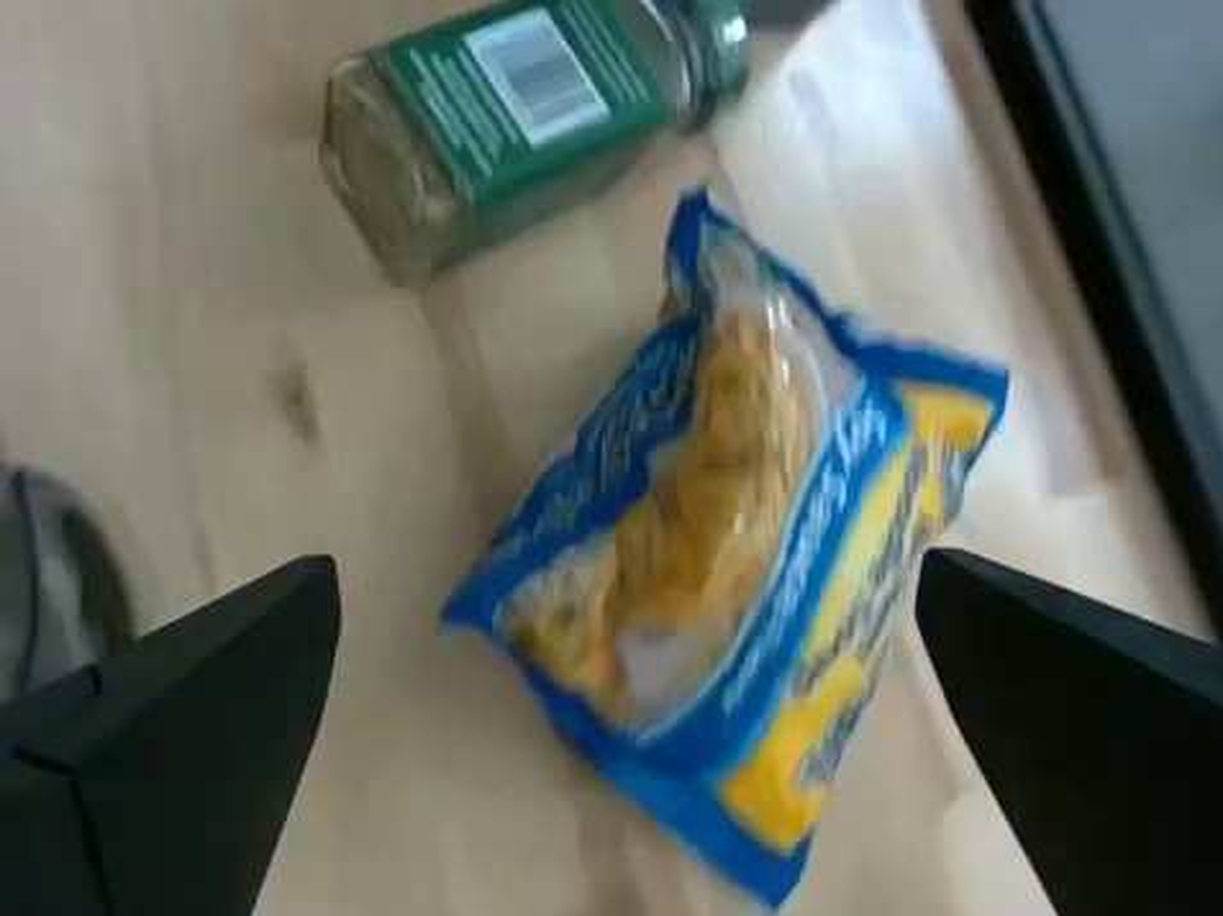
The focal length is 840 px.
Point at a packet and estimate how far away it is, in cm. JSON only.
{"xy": [685, 581], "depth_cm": 16.8}
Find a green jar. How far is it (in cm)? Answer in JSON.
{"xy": [498, 114], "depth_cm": 18.4}
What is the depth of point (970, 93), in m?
0.309
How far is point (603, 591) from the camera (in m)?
0.170
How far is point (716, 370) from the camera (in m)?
0.180
